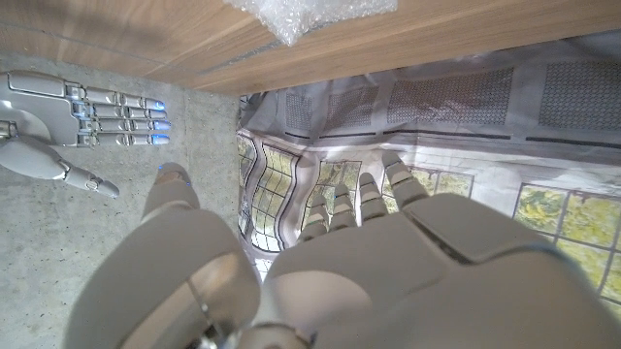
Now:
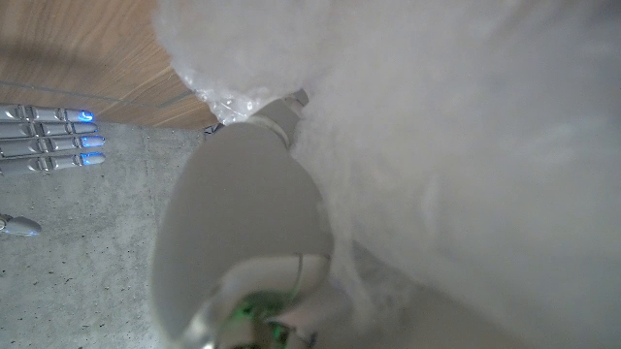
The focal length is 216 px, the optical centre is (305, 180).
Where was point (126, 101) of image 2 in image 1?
[171, 65]
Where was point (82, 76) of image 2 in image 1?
[134, 41]
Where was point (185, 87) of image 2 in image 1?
[222, 59]
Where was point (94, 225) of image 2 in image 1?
[139, 171]
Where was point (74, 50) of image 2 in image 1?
[127, 20]
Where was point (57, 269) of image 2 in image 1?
[110, 203]
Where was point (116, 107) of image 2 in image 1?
[163, 69]
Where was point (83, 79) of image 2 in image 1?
[135, 44]
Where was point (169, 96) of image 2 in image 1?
[208, 65]
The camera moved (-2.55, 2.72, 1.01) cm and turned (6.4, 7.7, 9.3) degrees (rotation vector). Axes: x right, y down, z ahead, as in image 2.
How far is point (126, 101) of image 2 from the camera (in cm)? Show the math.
Match in image 1: (171, 65)
Lens distortion: small, but non-square pixels can throw off triangulation
Estimated depth ~ 51.8 cm
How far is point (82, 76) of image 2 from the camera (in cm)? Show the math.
Match in image 1: (134, 41)
Lens distortion: small, but non-square pixels can throw off triangulation
Estimated depth ~ 38.6 cm
